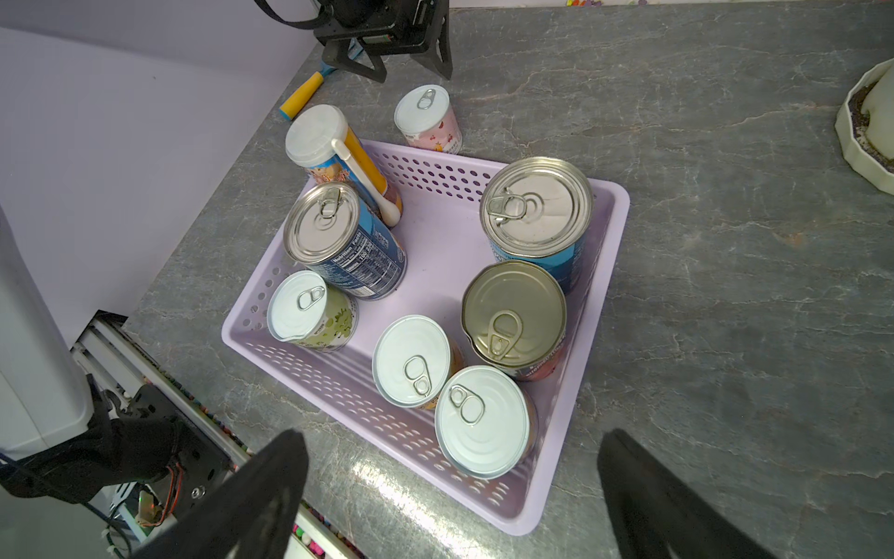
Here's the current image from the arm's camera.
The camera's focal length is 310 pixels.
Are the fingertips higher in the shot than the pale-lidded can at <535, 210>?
no
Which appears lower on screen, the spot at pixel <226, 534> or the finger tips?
the spot at pixel <226, 534>
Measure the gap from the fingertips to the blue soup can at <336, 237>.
23.4cm
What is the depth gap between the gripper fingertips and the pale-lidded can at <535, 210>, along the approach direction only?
17.3cm
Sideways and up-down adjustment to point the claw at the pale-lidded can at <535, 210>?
right: 6.5cm, up: 2.0cm
